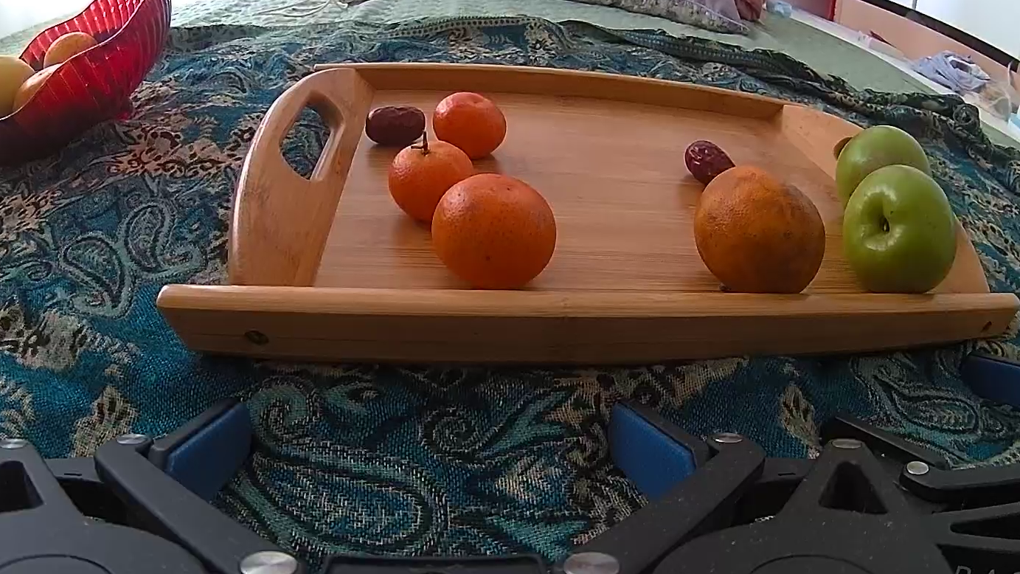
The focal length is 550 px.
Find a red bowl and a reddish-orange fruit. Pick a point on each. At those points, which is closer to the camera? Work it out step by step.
Red bowl: at (89, 89), depth ≈ 30.3 cm
Reddish-orange fruit: at (491, 226), depth ≈ 17.1 cm
Comparison: 17.1 < 30.3
Closer: reddish-orange fruit
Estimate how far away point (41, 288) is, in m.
0.195
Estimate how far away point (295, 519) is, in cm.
12.2
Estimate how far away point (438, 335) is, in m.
0.158
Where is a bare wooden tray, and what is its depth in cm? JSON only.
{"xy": [331, 272], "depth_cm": 19.6}
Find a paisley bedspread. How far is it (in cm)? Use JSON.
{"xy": [12, 289], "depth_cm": 19.6}
